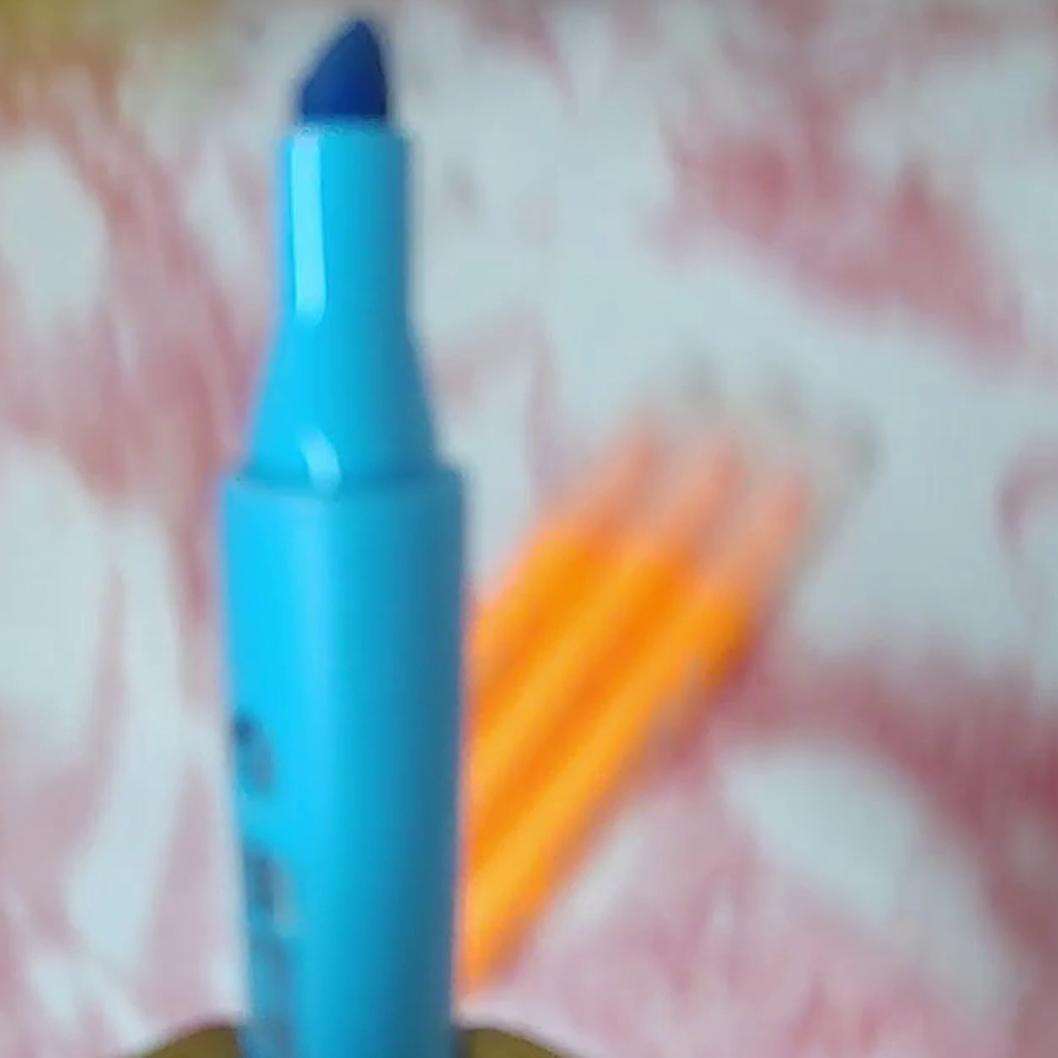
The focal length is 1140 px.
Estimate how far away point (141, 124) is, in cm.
32.6
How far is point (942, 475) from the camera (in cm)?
18.8
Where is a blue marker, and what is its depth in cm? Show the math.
Position in the image: (342, 666)
Opposite edges: (229, 735), (460, 735)
Apparent span = 460 − 229 = 231 px
True span ≈ 1.3 cm
Depth = focal length × true span ÷ apparent span = 1140 × 1.3 ÷ 231 = 6.4 cm
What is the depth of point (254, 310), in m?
0.279
